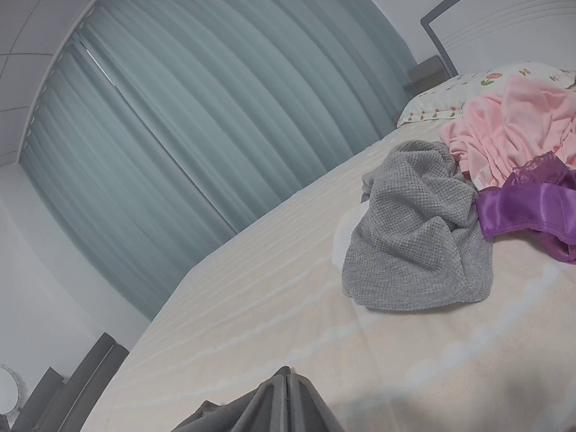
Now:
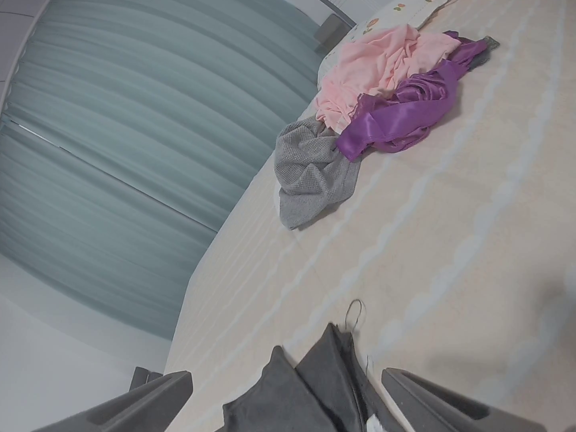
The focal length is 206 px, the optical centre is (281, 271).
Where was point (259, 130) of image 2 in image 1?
[320, 147]
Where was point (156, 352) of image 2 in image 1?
[133, 327]
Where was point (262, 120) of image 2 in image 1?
[327, 137]
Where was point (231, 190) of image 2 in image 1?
[268, 197]
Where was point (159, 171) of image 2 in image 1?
[203, 149]
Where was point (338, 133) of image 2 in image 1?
[477, 187]
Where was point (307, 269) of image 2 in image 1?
[377, 403]
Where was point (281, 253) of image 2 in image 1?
[325, 331]
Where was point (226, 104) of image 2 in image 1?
[296, 108]
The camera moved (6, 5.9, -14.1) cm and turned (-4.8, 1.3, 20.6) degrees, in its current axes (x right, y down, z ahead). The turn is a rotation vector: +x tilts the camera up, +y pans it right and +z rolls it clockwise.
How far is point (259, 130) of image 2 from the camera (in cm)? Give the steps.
In image 1: (320, 147)
Lens distortion: too large to triangulate
Depth by eye ~ 124.8 cm
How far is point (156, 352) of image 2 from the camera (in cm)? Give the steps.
In image 1: (133, 327)
Lens distortion: too large to triangulate
Depth by eye ~ 215.5 cm
